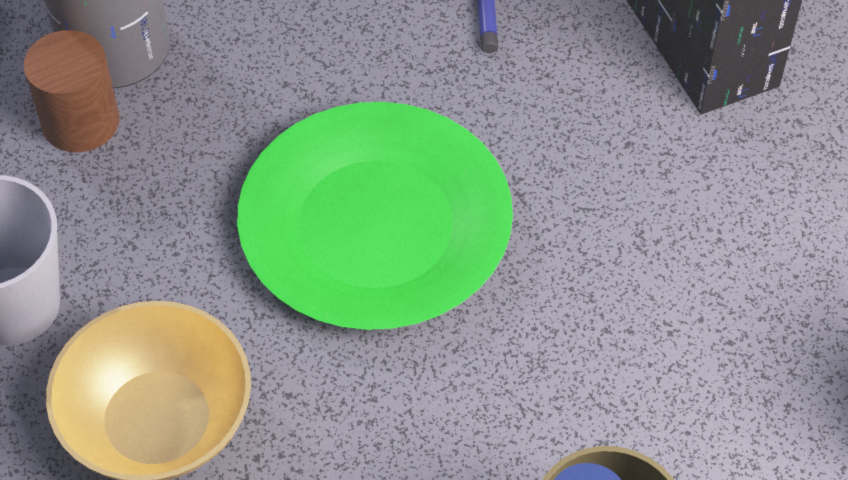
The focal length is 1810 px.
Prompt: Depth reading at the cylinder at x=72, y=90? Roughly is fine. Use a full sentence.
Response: From the viewpoint of this photo, the cylinder at x=72, y=90 is 111 centimeters away.

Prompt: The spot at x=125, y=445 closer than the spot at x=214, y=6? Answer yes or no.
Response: yes

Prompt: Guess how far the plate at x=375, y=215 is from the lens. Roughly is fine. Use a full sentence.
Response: The distance from the camera to the plate at x=375, y=215 is 112 centimeters.

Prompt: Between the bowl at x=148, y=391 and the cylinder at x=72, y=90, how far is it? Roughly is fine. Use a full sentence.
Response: As the crow flies, the cylinder at x=72, y=90 to the bowl at x=148, y=391 is 19 centimeters.

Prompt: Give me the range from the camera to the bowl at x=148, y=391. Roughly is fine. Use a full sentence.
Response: The bowl at x=148, y=391 lies at roughly 106 centimeters from the camera.

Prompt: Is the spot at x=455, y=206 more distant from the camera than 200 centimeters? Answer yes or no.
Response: no

